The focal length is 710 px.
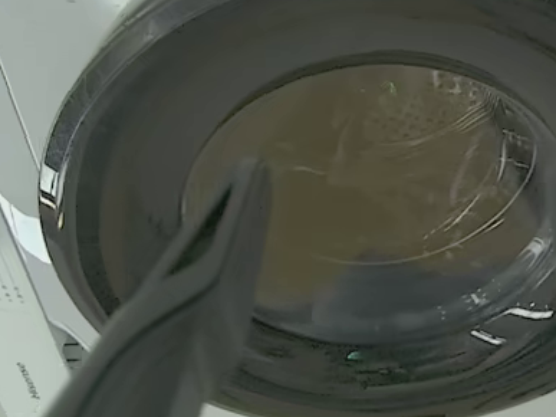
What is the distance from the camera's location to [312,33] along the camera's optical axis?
0.403m

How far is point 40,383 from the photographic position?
2.321 ft

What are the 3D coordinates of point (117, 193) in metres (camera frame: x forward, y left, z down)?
(0.496, 0.105, -0.012)

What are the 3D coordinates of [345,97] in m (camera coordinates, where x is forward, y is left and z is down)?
(0.510, -0.048, -0.081)

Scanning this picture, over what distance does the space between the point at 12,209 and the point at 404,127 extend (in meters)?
0.299

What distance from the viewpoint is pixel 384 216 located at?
598 mm

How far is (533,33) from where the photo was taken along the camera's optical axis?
1.277 feet

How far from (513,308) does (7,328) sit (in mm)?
434

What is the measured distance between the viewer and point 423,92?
1.674 ft

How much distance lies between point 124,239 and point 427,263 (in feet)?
0.864

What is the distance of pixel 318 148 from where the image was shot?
1.788 feet

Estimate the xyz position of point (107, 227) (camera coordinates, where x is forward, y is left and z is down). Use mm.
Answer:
(516, 115, 11)

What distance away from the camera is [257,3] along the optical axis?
0.381 m

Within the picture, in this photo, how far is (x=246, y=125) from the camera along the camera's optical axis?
496 mm

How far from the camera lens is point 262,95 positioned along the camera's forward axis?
1.516 ft

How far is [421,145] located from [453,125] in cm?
3.0
